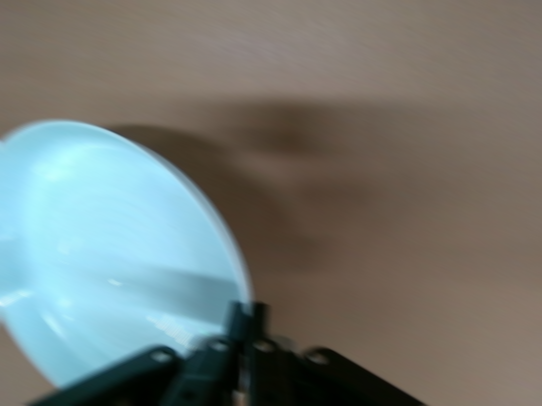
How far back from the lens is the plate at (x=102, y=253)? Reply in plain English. Its depth is about 19.3 cm.
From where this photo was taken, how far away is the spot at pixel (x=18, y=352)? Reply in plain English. 27.7 cm or so.
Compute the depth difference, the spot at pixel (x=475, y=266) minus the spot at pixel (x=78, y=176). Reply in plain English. 6.0 cm more distance.
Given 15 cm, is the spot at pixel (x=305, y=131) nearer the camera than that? Nope
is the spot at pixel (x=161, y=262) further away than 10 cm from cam Yep
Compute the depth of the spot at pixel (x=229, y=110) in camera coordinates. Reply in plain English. About 20.4 cm from the camera.
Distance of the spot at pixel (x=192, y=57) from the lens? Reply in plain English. Its depth is about 19.3 cm.
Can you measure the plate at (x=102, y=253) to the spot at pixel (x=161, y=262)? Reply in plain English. Straight line: 3.9 cm.
